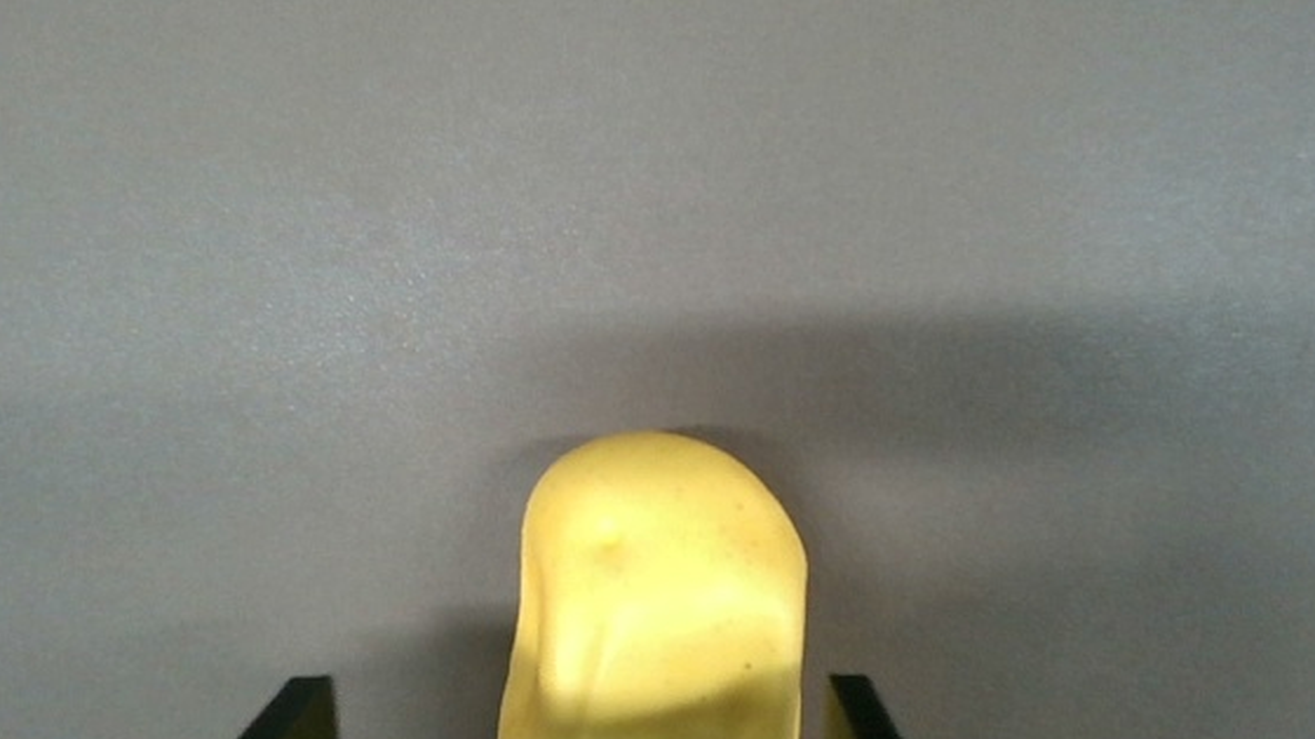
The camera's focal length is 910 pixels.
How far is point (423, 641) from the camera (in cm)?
19.7
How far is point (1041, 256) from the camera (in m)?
0.187
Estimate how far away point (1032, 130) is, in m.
0.186
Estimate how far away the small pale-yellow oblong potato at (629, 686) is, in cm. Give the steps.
Real size ~ 5.0 cm
Edge pixels: (509, 676), (797, 700)
Size in the image = sqrt((797 - 509)**2 + (700 - 676)**2) = 289 px
Depth = focal length * real size / size in the image = 910 * 5.0 / 289 = 15.7 cm
